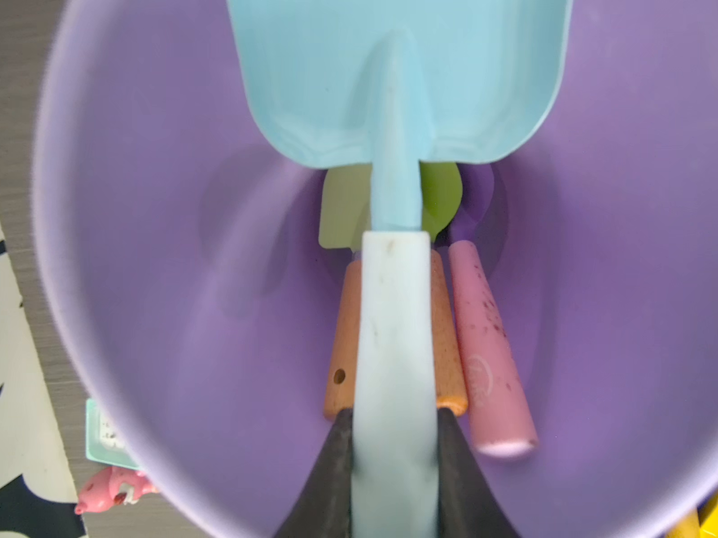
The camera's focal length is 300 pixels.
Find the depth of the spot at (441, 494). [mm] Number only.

68

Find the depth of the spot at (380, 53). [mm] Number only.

85

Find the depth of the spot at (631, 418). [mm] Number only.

96

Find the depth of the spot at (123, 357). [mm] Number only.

98

